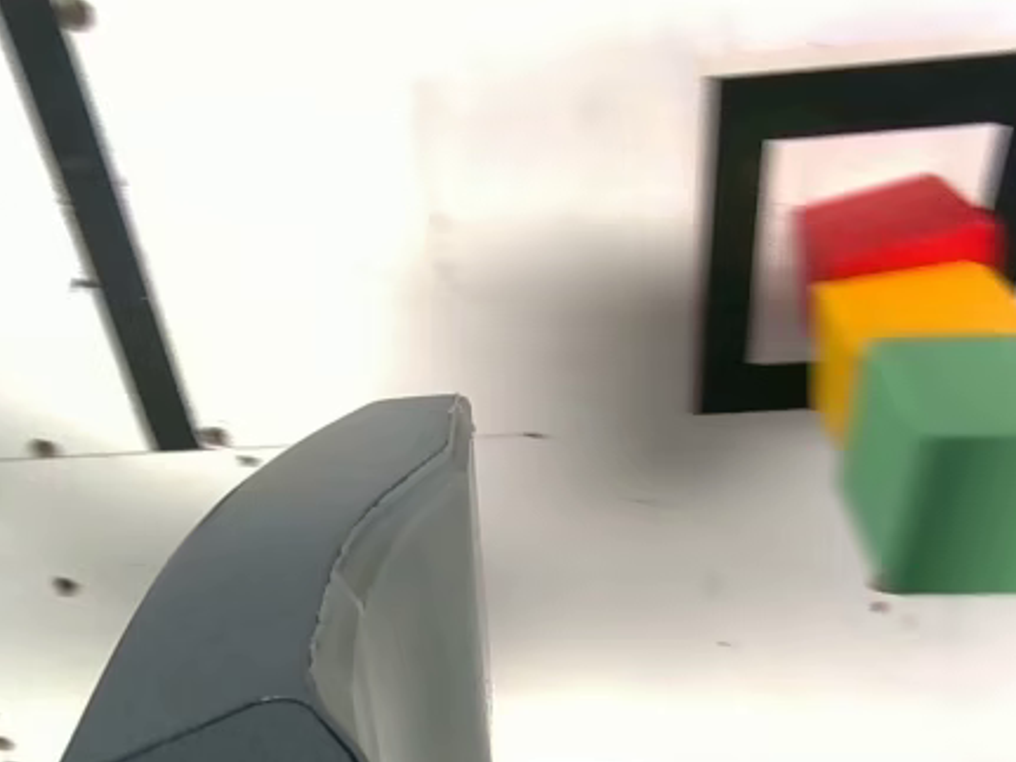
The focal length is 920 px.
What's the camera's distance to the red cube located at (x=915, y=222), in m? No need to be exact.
~0.24 meters
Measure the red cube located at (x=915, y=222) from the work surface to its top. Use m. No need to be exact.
~0.04 meters
